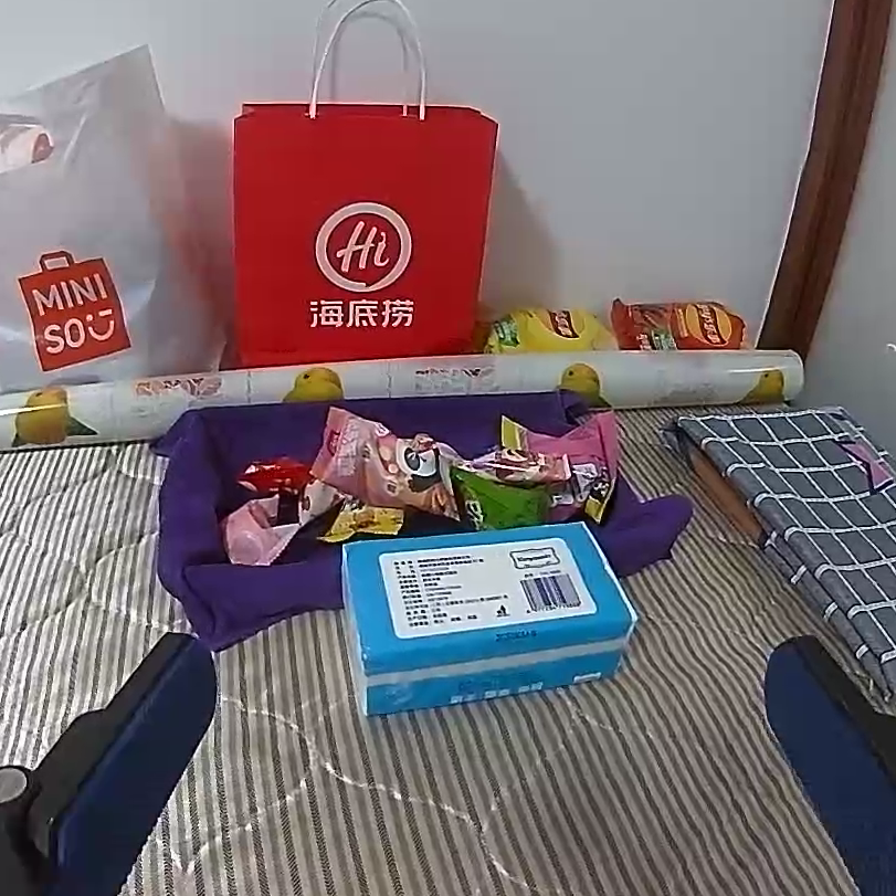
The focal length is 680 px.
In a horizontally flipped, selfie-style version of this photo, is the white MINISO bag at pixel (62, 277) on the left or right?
right

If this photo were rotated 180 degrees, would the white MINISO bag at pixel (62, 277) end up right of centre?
yes

